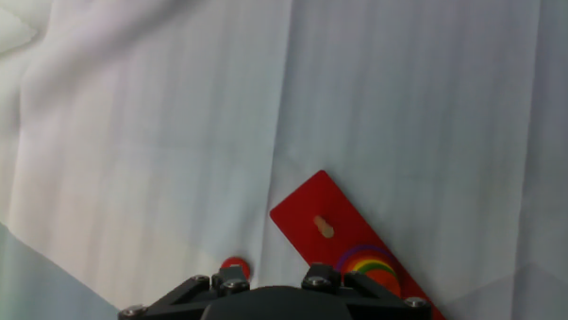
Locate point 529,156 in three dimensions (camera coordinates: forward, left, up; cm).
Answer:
(42.3, -24.2, 0.4)

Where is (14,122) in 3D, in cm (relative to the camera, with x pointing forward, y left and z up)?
(40.5, 25.5, 3.6)

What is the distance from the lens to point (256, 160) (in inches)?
16.29

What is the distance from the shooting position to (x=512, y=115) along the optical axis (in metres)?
0.424

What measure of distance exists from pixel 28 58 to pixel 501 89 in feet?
1.511

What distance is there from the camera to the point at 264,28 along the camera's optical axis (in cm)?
41.8

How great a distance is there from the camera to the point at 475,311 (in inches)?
16.40

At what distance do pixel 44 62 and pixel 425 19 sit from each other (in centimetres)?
37.2

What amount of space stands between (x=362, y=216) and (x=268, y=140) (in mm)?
118

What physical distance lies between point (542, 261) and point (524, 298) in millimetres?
40

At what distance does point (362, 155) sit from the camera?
417 millimetres

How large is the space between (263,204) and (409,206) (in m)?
0.143

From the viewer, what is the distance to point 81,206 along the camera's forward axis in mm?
406

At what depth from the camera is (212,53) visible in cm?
41.5

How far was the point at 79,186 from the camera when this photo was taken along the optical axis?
407 millimetres

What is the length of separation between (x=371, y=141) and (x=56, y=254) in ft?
1.046

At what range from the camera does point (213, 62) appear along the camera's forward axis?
1.362 feet

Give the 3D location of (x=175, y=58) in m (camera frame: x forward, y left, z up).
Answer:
(0.414, 0.105, 0.099)
